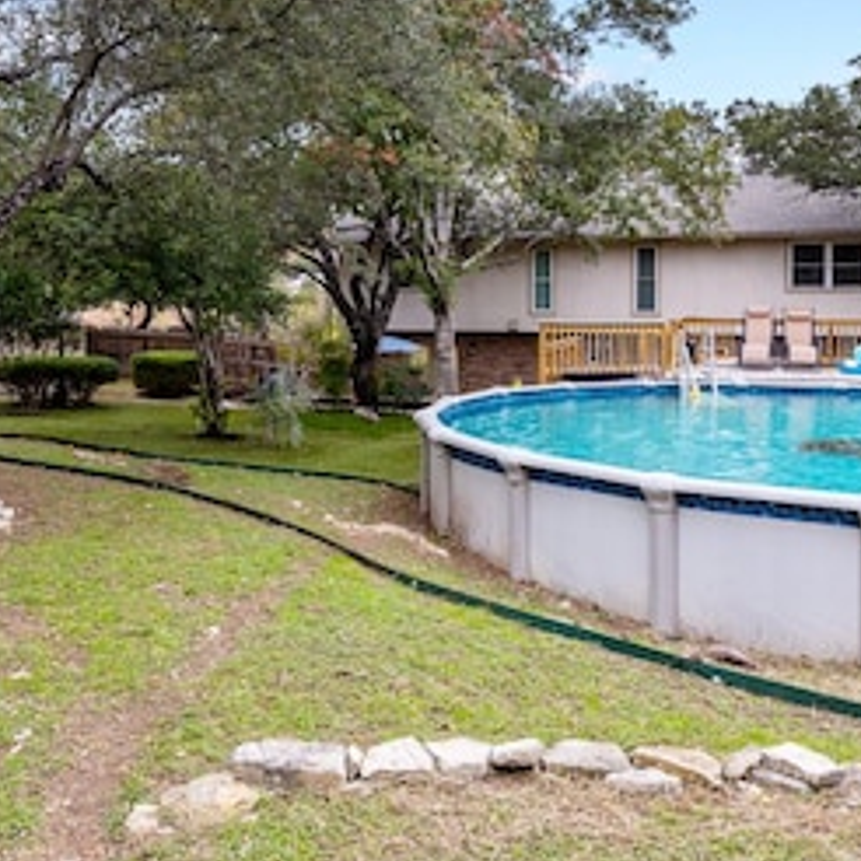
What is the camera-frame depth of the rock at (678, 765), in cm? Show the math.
Opposite edges: (635, 748), (726, 782)
Real size across the view ≈ 35.8 cm
Size in the image = √((726 - 635)² + (782 - 748)²) = 97 px
Focal length ≈ 1060 px
Depth = focal length · real size / size in the image = 1060 · 35.8 / 97 = 391.2 cm
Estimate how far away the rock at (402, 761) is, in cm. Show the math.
Opposite edges: (359, 768), (434, 759)
Real size across the view ≈ 27.2 cm
Size in the image = √((434 - 359)² + (768 - 759)²) = 76 px
Depth = focal length · real size / size in the image = 1060 · 27.2 / 76 = 379.4 cm
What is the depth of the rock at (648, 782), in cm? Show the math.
Opposite edges: (603, 779), (682, 782)
Real size across the view ≈ 28.1 cm
Size in the image = √((682 - 603)² + (782 - 779)²) = 79 px
Depth = focal length · real size / size in the image = 1060 · 28.1 / 79 = 377.0 cm
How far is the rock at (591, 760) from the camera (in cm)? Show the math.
Opposite edges: (541, 755), (630, 762)
Real size across the view ≈ 32.9 cm
Size in the image = √((630 - 541)² + (762 - 755)²) = 89 px
Depth = focal length · real size / size in the image = 1060 · 32.9 / 89 = 391.8 cm
